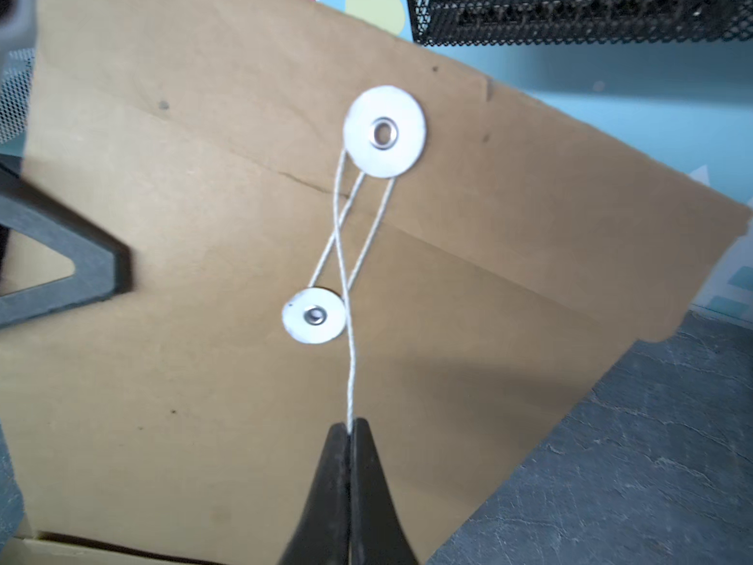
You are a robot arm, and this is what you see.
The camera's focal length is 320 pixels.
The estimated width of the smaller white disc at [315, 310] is 0.023 m.
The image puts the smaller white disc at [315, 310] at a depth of 0.117 m.
